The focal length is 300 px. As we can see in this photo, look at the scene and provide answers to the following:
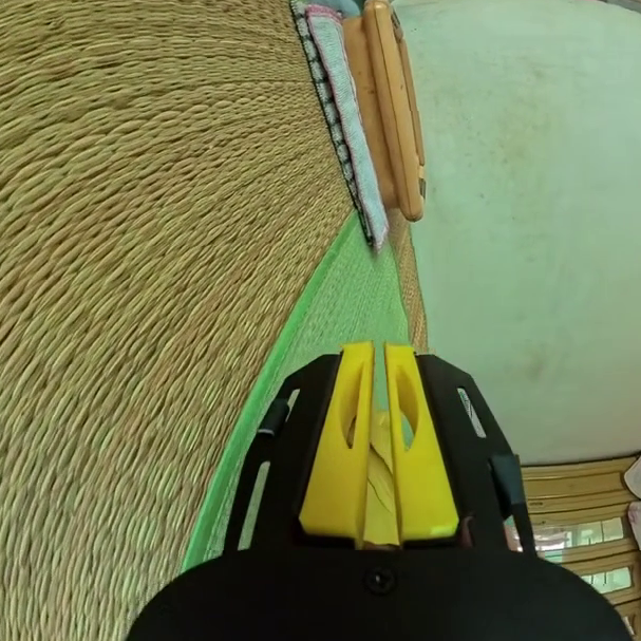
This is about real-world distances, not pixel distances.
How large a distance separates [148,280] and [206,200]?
65mm

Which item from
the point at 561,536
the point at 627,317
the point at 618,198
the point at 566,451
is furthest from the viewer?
the point at 566,451

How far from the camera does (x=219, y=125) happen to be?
0.576 feet

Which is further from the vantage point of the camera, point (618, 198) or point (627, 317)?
point (627, 317)

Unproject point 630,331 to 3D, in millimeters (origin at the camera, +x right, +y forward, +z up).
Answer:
(1363, 838, 1)

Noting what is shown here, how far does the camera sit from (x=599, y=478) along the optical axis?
137.4cm

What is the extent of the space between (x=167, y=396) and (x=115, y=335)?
0.132 feet

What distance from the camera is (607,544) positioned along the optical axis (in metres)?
1.012

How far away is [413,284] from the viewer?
3.052 feet

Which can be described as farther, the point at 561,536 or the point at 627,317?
the point at 561,536

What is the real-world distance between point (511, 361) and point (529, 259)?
0.563m

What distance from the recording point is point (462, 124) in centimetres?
67.7

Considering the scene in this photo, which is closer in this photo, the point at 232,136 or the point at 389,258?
the point at 232,136

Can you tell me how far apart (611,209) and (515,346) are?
0.726 metres

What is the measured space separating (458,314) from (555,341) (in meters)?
0.493

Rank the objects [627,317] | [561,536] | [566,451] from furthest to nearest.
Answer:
[566,451] → [561,536] → [627,317]

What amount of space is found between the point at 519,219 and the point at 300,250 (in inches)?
34.34

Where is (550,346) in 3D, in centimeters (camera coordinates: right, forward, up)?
(103.2, 106.8, -9.6)

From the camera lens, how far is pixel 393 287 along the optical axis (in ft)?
2.165

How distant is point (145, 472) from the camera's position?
0.117m

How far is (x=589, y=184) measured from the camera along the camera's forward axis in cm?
61.7

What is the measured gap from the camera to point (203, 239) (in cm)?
16.9

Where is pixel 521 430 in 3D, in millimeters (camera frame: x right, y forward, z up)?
(1289, 1536, -702)
